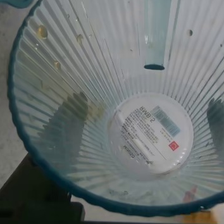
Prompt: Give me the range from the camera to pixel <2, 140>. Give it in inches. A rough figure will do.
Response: 11 inches

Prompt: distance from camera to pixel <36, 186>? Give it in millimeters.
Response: 76 millimeters

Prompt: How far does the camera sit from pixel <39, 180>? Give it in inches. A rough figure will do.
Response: 3 inches

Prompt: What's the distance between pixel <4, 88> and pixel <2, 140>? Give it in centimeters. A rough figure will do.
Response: 7 centimeters

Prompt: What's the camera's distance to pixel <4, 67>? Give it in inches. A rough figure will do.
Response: 11 inches

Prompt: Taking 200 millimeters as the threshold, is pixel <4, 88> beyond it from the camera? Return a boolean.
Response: True

